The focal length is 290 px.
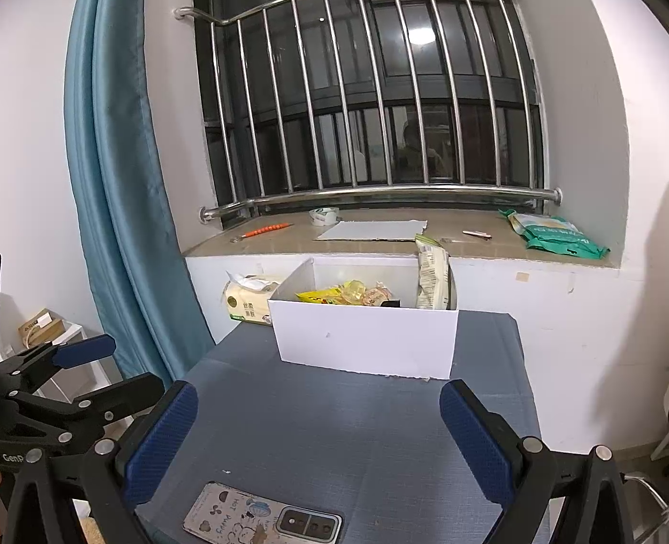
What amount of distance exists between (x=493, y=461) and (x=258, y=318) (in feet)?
1.890

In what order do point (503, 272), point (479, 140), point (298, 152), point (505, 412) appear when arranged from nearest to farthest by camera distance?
point (505, 412)
point (503, 272)
point (479, 140)
point (298, 152)

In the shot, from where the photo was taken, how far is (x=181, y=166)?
83.0 cm

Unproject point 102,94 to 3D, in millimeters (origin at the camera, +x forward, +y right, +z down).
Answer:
(453, -556, -464)

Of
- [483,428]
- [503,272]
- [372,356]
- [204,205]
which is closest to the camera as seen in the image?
[483,428]

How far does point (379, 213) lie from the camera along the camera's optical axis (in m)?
1.016

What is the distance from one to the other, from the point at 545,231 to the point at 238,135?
113.6 cm

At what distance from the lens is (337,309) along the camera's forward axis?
0.402 meters

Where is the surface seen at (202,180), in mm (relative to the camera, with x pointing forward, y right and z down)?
(937, -462, -334)

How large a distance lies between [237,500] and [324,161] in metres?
1.047

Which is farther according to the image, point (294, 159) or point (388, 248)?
point (294, 159)

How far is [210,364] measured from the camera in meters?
0.485

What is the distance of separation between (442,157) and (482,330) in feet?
2.155

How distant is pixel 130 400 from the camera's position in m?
0.112

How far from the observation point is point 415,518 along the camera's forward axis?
207 mm

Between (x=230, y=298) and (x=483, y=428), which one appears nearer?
(x=483, y=428)

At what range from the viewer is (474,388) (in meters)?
0.370

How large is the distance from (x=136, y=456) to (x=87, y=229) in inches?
36.22

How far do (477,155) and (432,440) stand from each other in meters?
0.902

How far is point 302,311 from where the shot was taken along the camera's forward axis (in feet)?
1.392

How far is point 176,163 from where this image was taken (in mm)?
806

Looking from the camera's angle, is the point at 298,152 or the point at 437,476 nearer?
the point at 437,476

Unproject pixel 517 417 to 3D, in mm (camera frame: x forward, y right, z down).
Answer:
(301, 250, 186)
